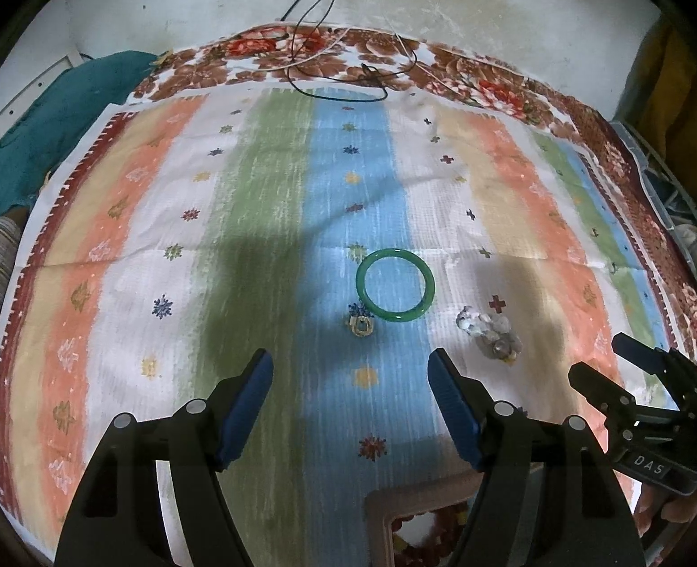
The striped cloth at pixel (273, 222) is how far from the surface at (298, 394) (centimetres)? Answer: 17.3 cm
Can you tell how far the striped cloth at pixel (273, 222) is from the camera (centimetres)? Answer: 27.7 cm
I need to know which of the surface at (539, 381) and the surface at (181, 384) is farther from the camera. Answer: the surface at (539, 381)
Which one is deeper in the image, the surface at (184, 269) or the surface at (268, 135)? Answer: the surface at (268, 135)
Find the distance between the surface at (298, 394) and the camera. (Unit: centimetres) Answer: 20.1 cm
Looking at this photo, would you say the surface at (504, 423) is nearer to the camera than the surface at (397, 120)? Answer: yep
